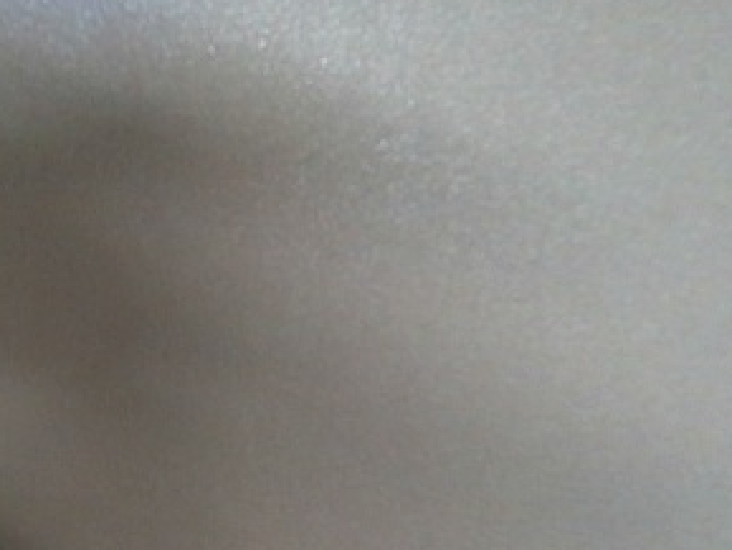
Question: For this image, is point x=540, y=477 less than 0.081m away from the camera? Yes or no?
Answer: No.

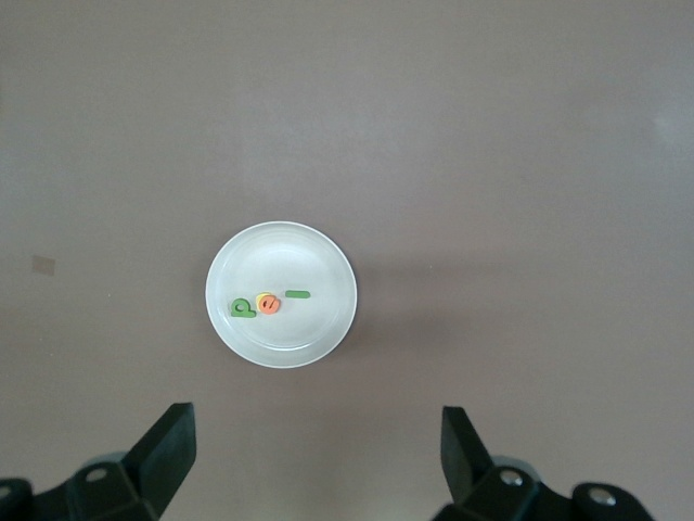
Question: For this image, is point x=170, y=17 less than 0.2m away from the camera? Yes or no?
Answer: No.

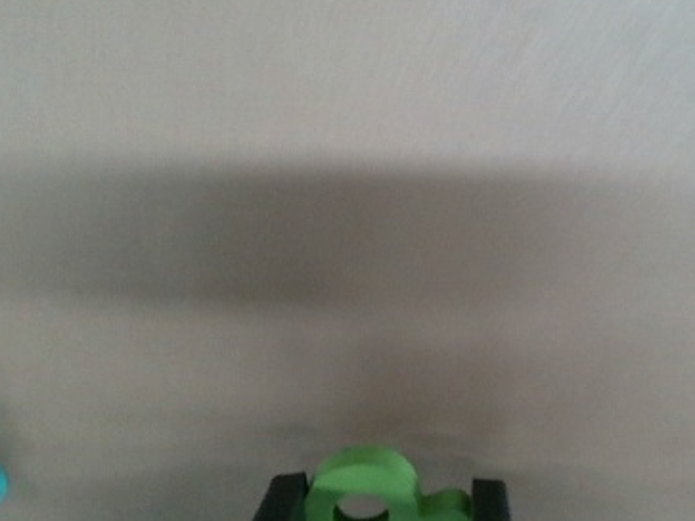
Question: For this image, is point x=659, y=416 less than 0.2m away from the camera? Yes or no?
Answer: Yes.

